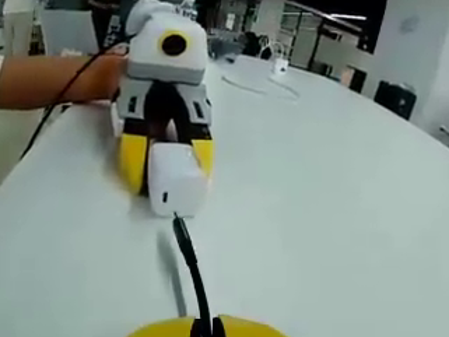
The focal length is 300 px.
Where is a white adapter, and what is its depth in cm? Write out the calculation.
Pixel: (176, 178)
Edge pixels: (148, 179), (207, 179)
Span in the image = 207 - 148 = 59 px
True span ~ 4.0 cm
Distance = focal length * true span / span in the image = 300 * 4.0 / 59 = 20.3 cm
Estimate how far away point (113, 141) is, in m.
0.289
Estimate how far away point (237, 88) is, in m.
0.663
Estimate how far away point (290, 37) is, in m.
5.565
